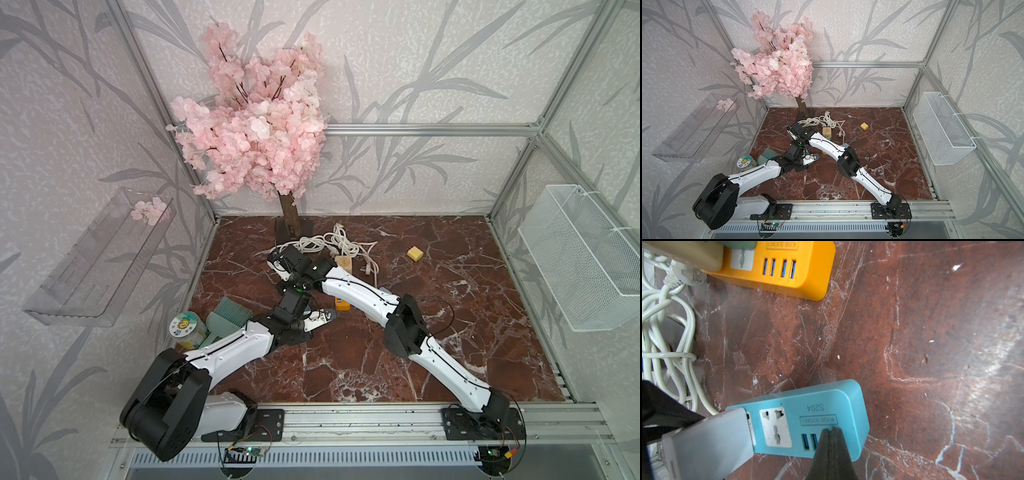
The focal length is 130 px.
> Distance of the orange socket strip at <774, 270> relative to the blue socket at <828, 406> (centimetres)? Tell me briefly.
That's roughly 11.0 centimetres.
> Distance of the grey-white plug at <708, 443> relative to pixel <851, 401> (centimetres)? Tell me briefly.
That's roughly 11.6 centimetres.
> Distance of pixel <695, 437> relative to pixel <691, 344> (centimetres)? Tell me briefly.
That's roughly 20.6 centimetres.
